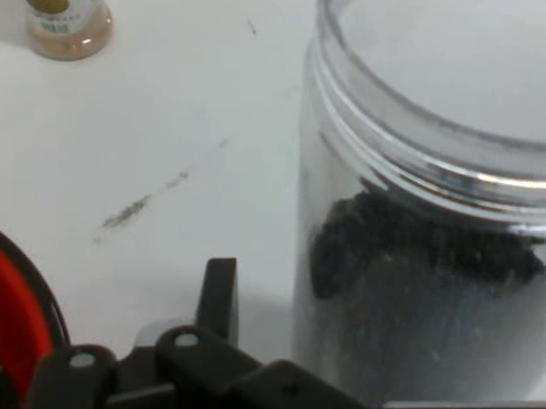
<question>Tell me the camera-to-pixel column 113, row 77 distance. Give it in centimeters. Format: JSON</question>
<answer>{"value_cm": 35.1}</answer>
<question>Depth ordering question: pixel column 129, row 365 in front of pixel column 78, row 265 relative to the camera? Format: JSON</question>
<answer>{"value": true}</answer>
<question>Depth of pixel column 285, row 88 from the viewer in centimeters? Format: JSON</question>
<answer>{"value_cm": 34.5}</answer>
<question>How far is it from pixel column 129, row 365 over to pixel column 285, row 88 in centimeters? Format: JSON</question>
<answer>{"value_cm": 22.4}</answer>
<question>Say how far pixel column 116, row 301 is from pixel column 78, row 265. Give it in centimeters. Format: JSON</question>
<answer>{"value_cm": 2.2}</answer>
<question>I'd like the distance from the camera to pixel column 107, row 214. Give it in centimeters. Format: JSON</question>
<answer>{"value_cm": 30.9}</answer>
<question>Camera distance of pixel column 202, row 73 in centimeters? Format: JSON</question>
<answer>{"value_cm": 35.2}</answer>
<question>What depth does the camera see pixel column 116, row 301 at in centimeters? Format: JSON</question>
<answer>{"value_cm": 28.7}</answer>
